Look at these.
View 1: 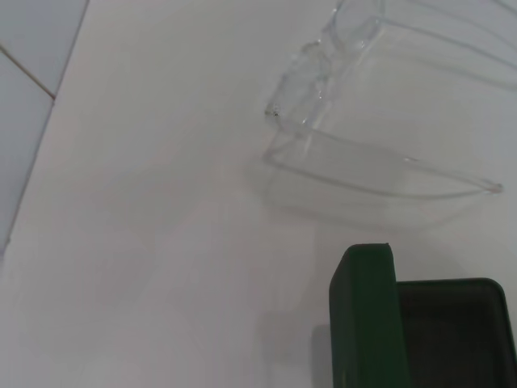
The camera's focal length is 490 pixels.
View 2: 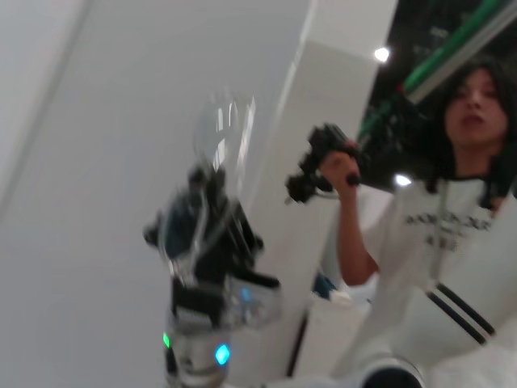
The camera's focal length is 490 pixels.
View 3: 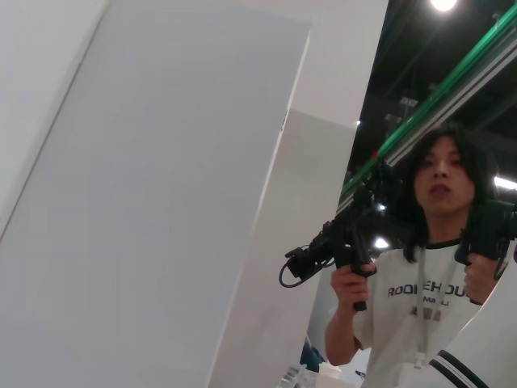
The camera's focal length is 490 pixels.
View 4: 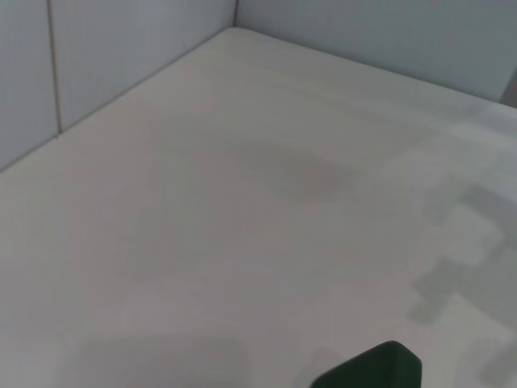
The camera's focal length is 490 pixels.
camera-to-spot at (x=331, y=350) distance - 304 millimetres
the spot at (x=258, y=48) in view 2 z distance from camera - 865 millimetres
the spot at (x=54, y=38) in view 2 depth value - 813 millimetres
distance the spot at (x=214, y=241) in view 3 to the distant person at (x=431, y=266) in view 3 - 513 millimetres
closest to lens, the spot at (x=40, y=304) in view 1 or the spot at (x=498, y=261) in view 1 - the spot at (x=498, y=261) in view 1
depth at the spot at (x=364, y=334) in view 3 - 1145 millimetres
